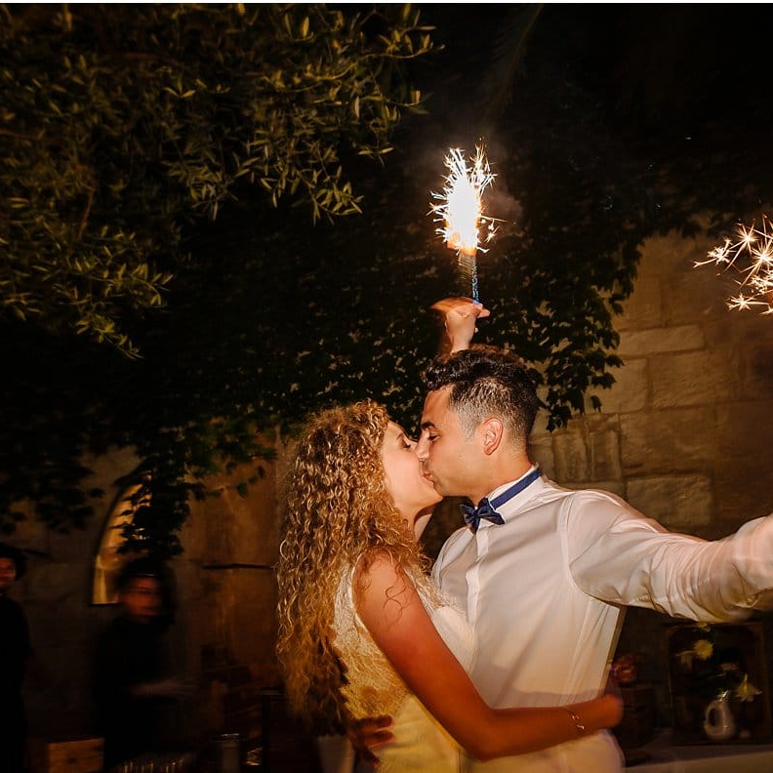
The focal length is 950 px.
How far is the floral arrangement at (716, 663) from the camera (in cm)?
302.1
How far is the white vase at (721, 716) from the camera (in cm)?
297.9
